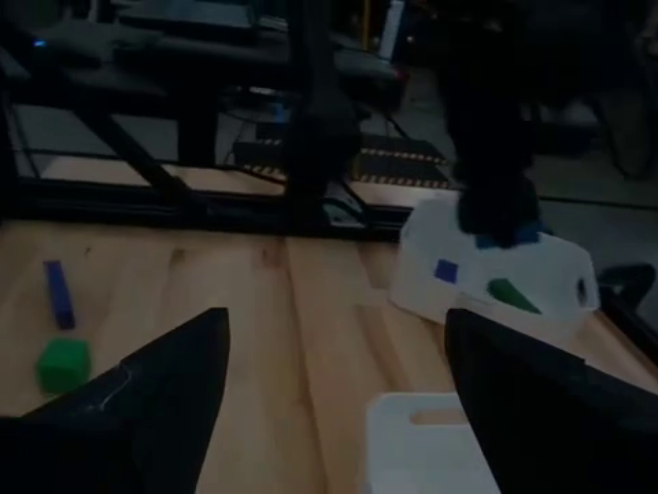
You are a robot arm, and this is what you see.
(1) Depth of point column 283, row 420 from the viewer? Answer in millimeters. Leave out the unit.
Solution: 353
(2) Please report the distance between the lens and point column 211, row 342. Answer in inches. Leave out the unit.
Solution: 3.5
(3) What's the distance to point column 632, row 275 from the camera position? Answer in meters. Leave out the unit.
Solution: 0.593
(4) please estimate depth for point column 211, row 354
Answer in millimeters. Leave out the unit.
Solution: 88
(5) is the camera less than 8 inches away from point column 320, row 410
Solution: No
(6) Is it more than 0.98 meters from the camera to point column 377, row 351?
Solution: No
